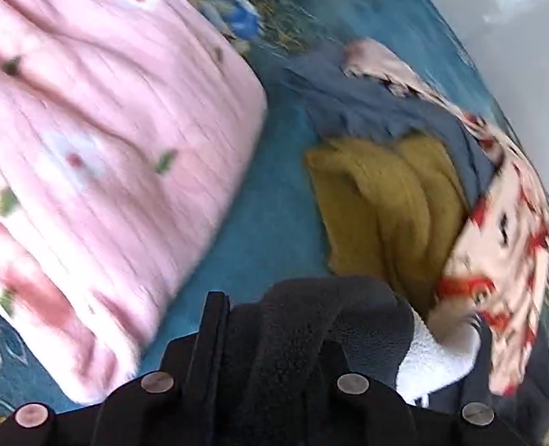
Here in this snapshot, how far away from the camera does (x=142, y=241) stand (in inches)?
7.91

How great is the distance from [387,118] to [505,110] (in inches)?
61.88

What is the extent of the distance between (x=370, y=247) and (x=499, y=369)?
0.802ft

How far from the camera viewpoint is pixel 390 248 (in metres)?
0.43

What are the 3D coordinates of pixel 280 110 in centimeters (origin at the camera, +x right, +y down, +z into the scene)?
(0.7, -11.7, 41.8)

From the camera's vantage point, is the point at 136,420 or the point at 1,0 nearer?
the point at 136,420

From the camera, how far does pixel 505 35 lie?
4.634ft

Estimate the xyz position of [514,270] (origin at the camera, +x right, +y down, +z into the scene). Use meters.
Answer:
(0.277, 0.058, 0.416)

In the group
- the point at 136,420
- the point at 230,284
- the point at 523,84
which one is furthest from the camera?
the point at 523,84

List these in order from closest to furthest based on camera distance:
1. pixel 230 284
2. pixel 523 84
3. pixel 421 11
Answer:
1. pixel 230 284
2. pixel 421 11
3. pixel 523 84

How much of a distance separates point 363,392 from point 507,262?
41.3 cm

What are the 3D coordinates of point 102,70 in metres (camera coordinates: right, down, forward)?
(-0.095, -0.084, 0.204)

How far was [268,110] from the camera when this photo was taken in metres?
0.41

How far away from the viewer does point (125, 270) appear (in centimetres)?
19.1

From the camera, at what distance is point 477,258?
1.295ft

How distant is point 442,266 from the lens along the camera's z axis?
40.4cm

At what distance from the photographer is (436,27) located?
1.16 meters

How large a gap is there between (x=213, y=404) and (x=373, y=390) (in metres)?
0.03

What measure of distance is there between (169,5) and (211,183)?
0.430 feet

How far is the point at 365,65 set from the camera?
42.7cm

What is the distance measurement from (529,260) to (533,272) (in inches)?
0.74

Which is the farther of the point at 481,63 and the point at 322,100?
the point at 481,63

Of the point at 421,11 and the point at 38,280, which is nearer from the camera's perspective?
the point at 38,280
